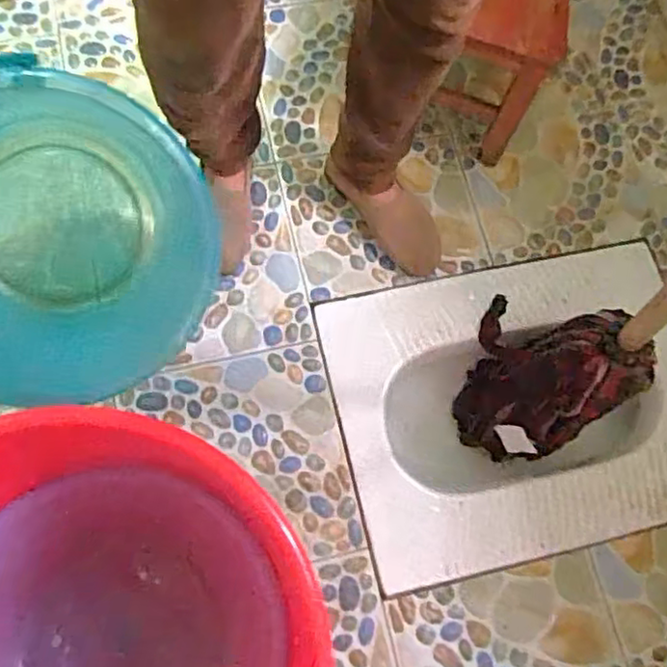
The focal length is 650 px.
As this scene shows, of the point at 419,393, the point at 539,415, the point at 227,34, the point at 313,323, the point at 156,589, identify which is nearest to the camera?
the point at 227,34

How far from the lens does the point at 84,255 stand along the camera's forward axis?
92.5 centimetres

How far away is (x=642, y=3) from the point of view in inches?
45.85

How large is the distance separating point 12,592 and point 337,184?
0.67 m

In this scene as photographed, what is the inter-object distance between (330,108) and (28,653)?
0.85 m

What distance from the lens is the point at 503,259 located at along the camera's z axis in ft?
3.36

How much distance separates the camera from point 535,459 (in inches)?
39.34

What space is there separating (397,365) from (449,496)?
0.20 metres

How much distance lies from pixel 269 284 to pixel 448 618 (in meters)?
0.52

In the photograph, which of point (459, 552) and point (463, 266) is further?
point (463, 266)

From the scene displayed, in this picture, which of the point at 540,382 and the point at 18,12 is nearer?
the point at 540,382

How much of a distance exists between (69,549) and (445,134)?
0.81 meters

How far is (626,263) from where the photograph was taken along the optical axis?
1.04 metres

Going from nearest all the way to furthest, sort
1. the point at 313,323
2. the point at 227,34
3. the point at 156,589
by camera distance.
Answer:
the point at 227,34, the point at 156,589, the point at 313,323

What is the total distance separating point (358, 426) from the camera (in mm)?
916

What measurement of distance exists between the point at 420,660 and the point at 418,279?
525mm

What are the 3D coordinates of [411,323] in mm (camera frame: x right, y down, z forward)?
(116, -16, 968)

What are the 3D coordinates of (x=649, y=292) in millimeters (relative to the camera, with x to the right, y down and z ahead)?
(502, -66, 1026)

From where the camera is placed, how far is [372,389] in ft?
3.06

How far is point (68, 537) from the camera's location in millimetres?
704

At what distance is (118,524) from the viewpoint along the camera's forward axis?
73.4 cm

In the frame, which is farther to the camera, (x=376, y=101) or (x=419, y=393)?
(x=419, y=393)

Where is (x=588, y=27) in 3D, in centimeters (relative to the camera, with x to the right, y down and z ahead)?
(46.9, -56.3, 117.3)
